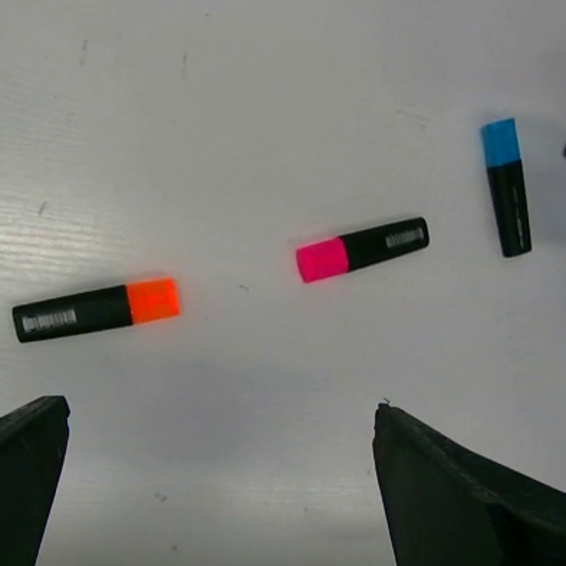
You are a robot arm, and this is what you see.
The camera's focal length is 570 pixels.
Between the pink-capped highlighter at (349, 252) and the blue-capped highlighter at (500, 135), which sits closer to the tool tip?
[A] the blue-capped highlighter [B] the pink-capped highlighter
[B] the pink-capped highlighter

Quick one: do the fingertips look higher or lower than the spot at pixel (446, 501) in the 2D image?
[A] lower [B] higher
[B] higher

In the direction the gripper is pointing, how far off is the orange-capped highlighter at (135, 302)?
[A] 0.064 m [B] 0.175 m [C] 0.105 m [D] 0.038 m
[B] 0.175 m

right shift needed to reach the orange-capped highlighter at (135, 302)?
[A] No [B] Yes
[A] No

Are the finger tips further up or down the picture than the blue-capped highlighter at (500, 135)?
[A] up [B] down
[B] down

